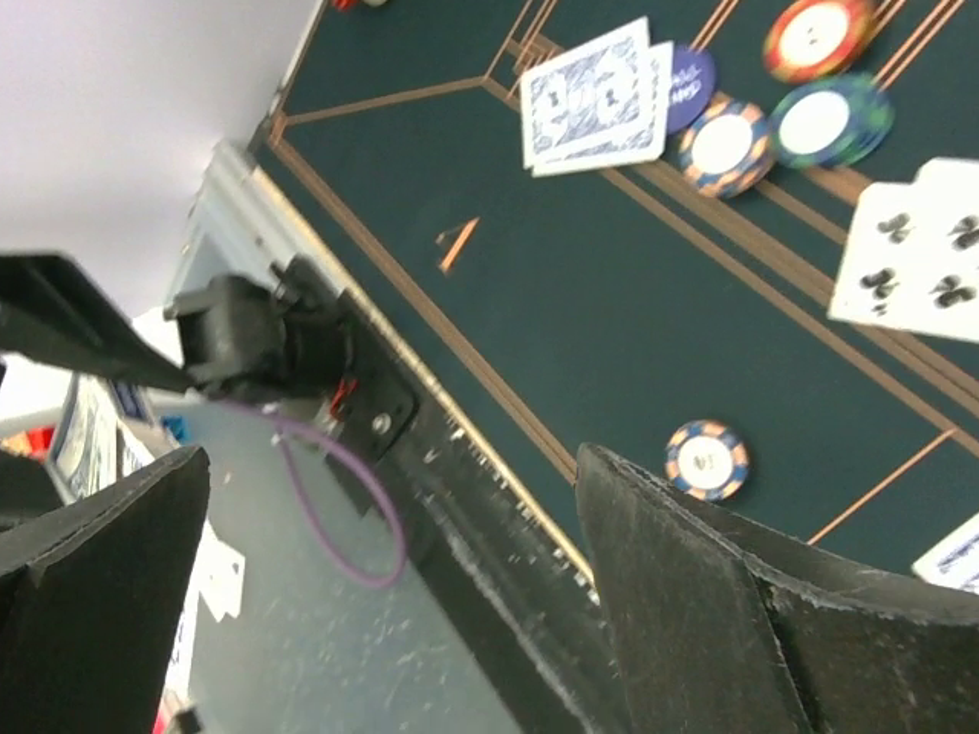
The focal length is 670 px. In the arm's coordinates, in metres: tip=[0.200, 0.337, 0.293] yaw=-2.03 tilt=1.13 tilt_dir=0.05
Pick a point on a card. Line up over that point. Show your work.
Card: at (585, 87)
Where the gripper would land: (769, 464)
Offset right in the picture ~ -0.087 m
Offset up in the picture ~ 0.229 m
Picture right, in the arm's axes = (cos(yaw), sin(yaw)) = (cos(-2.03), sin(-2.03)) = (-0.443, -0.896)
Picture up, in the arm's axes = (-sin(yaw), cos(yaw)) = (0.896, -0.443)
Move = offset right * picture right + offset up * picture up = -0.087 * (-0.443, -0.896) + 0.229 * (0.896, -0.443) = (0.244, -0.023) m
Target = tip + move = (0.200, 0.337) + (0.244, -0.023) = (0.444, 0.314) m
Length of the move = sqrt(0.244**2 + (-0.023)**2) = 0.245 m
Lined up before the move (within 0.02 m)? 0.245 >= 0.02, so no
